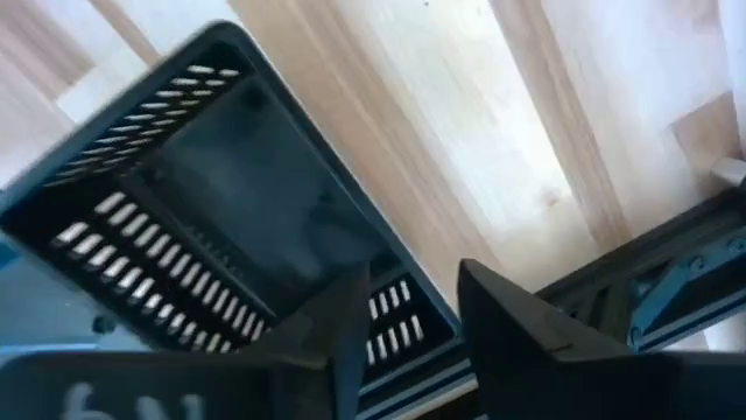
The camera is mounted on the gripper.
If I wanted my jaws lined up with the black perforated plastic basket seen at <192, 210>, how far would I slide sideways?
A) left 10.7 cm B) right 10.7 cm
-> A)
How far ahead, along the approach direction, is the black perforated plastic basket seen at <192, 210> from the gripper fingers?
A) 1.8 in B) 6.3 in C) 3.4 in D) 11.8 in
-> C)
